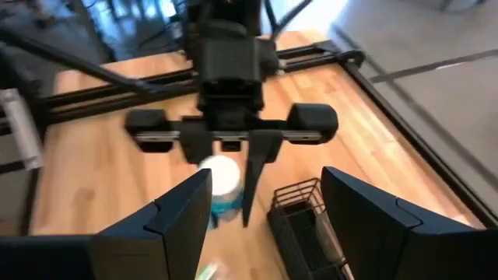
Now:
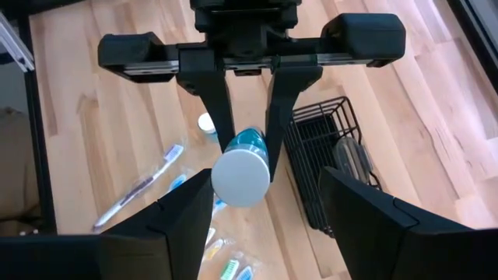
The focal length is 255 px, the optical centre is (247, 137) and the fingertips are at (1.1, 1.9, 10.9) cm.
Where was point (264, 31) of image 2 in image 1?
[243, 110]
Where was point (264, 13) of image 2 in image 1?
[242, 98]
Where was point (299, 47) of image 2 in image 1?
[267, 124]
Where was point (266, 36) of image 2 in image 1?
[244, 114]
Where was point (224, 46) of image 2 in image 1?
[215, 119]
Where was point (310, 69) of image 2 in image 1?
[275, 133]
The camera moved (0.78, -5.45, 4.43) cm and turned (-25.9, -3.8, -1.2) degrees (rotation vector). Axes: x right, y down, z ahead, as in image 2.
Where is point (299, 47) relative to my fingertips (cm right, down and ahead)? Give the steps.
In image 1: (267, 124)
Lens distortion: small
Without the rotation = (267, 124) rotated by (25.9, 3.8, 1.2) degrees = (290, -3)
Shift in y = -3 - 47 = -50 px
Pixels from centre = -3 - 137 = -140 px
Depth = (focal length · move down - pixels from centre · move ahead) / shift = (255 · (-5.45) - (-140) · 4.43) / (-50) = (-1389.75 - (-620.2)) / (-50) = -769.55 / (-50) = 15.4 cm
Right of the camera = (x - centre x) · depth / focal length = (299 - 247) · 15.4 / 255 = 3.1 cm
Down from the camera = (y - centre y) · depth / focal length = (47 - 137) · 15.4 / 255 = -5.4 cm
Offset = (right, down, depth) - fingertips = (3.1, -5.4, 15.4) - (1.1, 1.9, 10.9) = (2.0, -7.3, 4.5) cm
Between the fingers? no
